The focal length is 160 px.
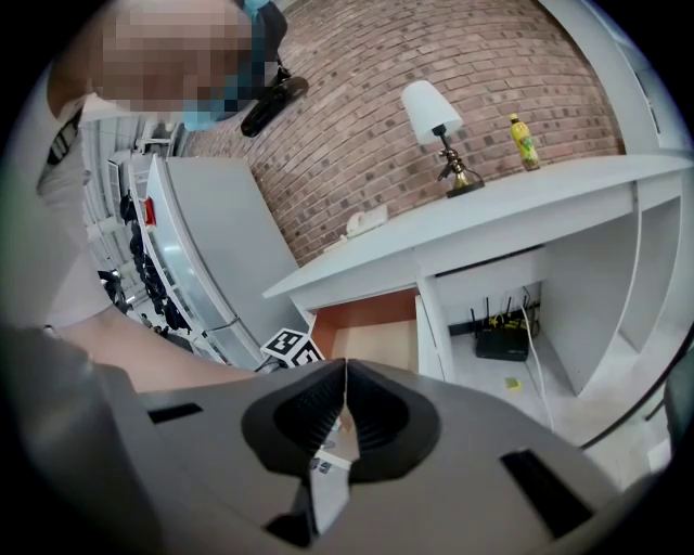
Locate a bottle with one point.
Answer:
(524, 142)

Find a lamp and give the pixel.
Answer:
(434,118)

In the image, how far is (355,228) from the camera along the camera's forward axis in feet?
2.081

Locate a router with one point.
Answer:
[500, 340]

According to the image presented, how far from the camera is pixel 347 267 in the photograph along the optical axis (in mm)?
242

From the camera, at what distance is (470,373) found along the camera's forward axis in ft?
1.979

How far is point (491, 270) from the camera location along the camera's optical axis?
580mm

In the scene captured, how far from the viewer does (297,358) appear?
0.837 feet

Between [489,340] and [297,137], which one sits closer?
[489,340]

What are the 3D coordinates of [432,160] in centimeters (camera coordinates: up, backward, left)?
(51.2, -58.0, -35.6)

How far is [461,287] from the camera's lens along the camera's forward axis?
26.21 inches

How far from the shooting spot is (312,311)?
0.437 metres

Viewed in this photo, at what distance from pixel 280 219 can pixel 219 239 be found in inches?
17.57

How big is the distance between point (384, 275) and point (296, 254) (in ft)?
2.932

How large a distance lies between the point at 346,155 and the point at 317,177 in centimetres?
19.3

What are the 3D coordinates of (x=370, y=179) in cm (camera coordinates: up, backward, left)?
(47.3, -70.8, -9.6)

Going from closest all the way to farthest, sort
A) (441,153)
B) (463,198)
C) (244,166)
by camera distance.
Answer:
1. (463,198)
2. (441,153)
3. (244,166)

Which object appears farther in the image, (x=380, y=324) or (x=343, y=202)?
(x=343, y=202)

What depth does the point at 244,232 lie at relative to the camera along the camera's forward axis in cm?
72.9

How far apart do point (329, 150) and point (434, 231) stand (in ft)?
2.652
